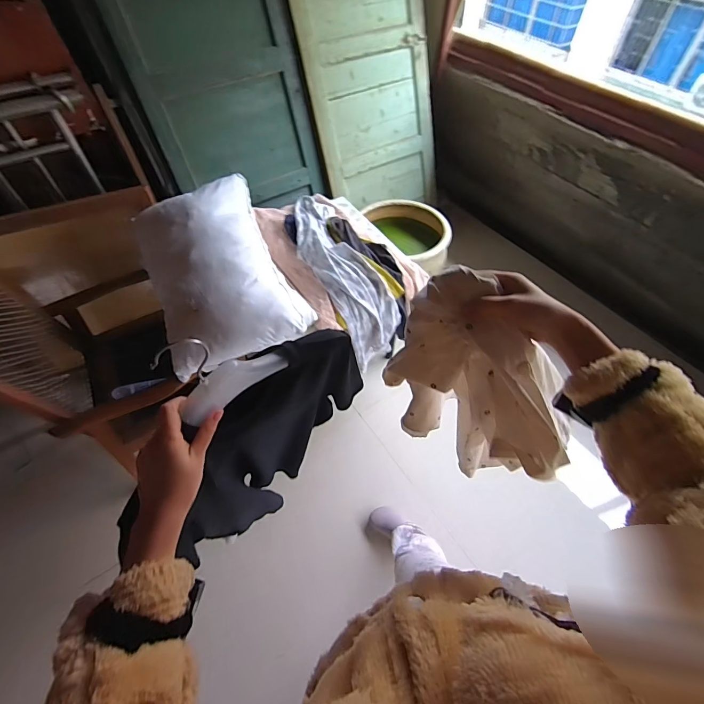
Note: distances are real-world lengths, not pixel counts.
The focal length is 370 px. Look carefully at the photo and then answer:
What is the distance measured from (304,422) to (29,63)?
157.5 cm

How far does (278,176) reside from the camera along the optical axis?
182.6 centimetres

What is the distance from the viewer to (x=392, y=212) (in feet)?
6.82

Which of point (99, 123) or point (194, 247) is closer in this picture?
point (194, 247)

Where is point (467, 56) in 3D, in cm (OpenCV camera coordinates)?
(63.0, -161.1, 203.9)

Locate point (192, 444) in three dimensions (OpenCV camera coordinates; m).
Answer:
(-0.181, 0.105, 0.425)

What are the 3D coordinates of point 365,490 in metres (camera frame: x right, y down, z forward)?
(0.057, 0.605, 1.627)

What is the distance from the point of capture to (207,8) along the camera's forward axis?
1462 mm

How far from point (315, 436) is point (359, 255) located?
84.3 cm

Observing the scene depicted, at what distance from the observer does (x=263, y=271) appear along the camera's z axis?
1.14 meters

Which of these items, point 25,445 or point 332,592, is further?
point 25,445

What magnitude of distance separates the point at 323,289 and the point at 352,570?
1.19 metres

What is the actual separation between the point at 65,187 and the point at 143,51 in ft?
1.98

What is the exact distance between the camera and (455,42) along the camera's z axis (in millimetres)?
2028

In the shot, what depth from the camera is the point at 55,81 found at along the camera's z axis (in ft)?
4.23

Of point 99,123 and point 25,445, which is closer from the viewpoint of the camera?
point 99,123

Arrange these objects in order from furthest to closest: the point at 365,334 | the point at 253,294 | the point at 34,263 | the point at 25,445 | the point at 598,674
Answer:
the point at 25,445 > the point at 34,263 > the point at 365,334 > the point at 253,294 > the point at 598,674

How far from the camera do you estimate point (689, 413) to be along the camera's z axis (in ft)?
1.11

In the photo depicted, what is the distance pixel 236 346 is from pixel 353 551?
3.526 feet

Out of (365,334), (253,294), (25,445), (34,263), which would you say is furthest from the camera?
(25,445)

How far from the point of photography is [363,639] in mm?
303

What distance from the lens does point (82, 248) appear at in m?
1.53

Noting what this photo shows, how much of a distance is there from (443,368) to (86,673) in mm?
471
